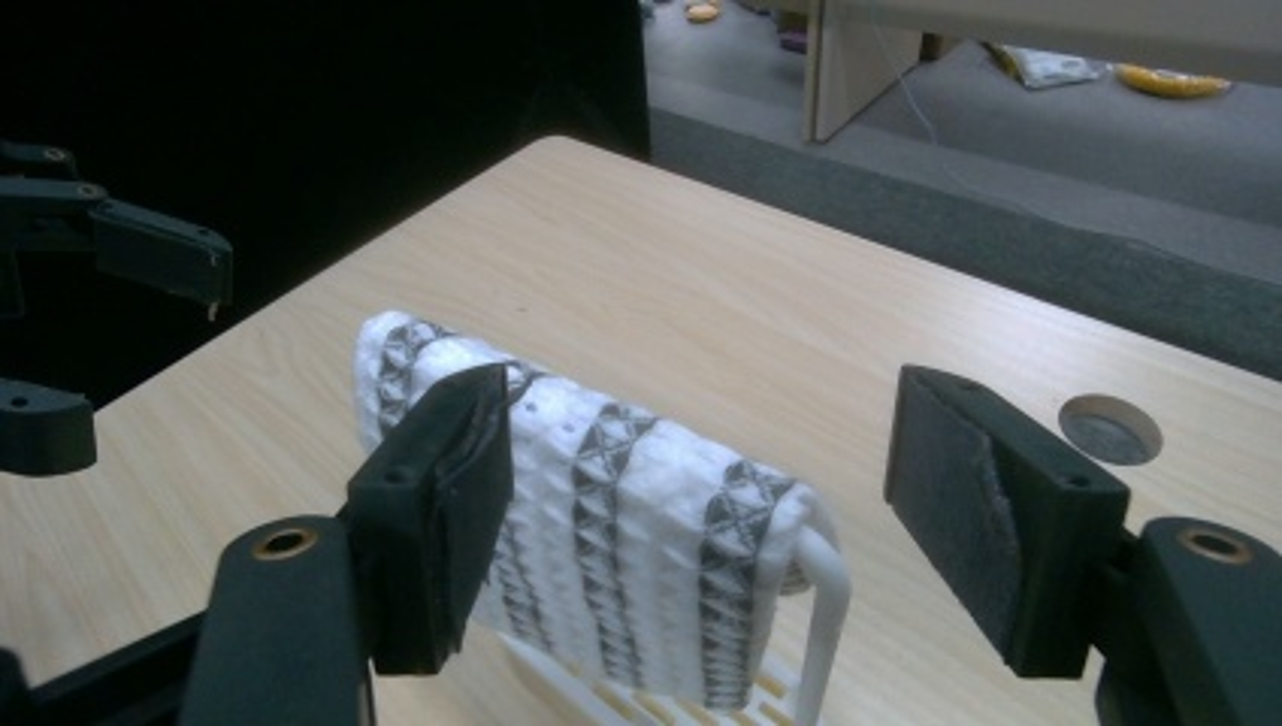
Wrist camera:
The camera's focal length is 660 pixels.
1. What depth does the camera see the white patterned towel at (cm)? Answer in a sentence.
The range from the camera to the white patterned towel is 15.6 cm.
